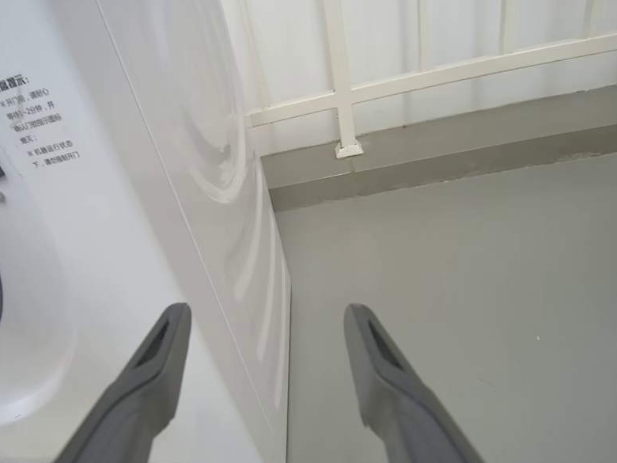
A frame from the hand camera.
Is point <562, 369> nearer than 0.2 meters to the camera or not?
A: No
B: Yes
A: No
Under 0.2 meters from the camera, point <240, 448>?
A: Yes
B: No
B: No
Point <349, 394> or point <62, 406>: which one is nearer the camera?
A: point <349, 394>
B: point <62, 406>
B: point <62, 406>
